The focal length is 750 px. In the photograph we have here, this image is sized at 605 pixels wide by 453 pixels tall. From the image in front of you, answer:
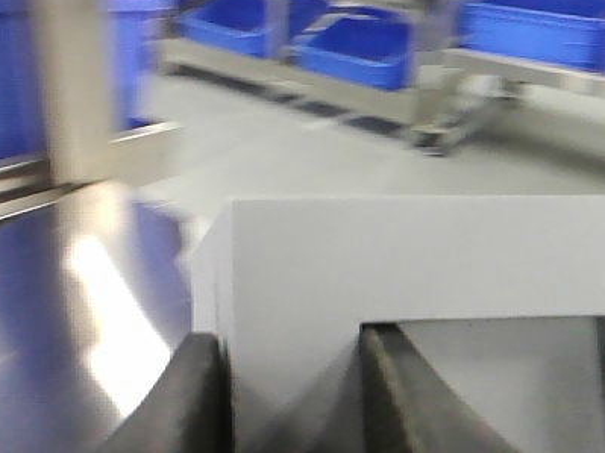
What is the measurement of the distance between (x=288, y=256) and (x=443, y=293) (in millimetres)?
26

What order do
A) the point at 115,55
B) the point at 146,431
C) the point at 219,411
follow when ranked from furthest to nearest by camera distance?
the point at 115,55, the point at 219,411, the point at 146,431

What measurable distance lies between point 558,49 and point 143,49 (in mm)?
1820

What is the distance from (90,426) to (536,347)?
0.38 m

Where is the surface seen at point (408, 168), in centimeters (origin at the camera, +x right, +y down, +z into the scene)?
(36.6, -19.8, 257.4)

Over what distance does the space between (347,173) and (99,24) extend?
1871mm

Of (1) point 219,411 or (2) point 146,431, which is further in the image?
(1) point 219,411

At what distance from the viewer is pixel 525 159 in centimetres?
266.6

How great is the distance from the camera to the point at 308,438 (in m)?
0.11

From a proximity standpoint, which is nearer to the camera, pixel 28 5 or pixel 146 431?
pixel 146 431

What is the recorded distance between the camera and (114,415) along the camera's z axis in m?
0.47

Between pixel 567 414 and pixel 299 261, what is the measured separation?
0.06 metres

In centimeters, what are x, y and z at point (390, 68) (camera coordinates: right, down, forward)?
(31.6, -56.6, 266.9)

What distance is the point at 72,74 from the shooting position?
2.277ft

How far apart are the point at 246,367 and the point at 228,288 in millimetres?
13

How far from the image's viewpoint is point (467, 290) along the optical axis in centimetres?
12.2

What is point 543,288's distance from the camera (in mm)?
124

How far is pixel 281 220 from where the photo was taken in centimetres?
11.7

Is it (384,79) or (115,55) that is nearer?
(115,55)

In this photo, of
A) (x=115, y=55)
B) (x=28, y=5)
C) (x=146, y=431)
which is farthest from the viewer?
(x=115, y=55)

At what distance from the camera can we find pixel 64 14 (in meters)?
0.67

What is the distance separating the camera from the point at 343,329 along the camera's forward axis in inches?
4.59

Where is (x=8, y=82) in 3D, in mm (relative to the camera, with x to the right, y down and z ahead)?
(-291, -143, 732)
